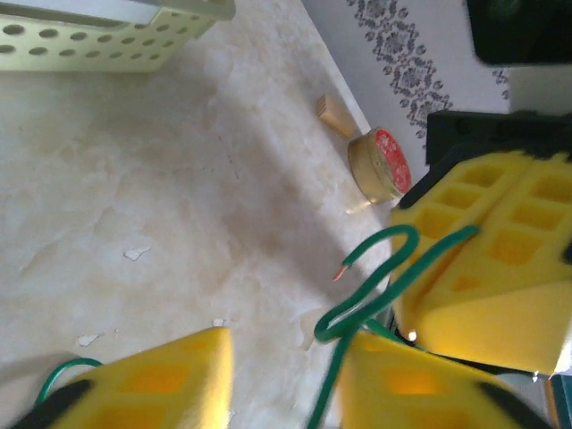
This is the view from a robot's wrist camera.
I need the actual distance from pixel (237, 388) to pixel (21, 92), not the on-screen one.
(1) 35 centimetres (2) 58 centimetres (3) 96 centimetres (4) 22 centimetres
4

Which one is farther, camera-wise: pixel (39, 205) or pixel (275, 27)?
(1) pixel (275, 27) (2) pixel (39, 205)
1

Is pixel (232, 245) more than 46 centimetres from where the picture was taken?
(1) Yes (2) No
2

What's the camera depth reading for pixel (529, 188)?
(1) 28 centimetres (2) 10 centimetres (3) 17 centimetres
2

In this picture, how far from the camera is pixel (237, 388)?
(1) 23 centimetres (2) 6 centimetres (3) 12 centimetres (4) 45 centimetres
1

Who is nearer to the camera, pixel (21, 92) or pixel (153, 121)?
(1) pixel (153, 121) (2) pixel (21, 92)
2

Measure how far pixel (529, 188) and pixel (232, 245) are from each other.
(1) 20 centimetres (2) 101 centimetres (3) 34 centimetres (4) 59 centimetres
1

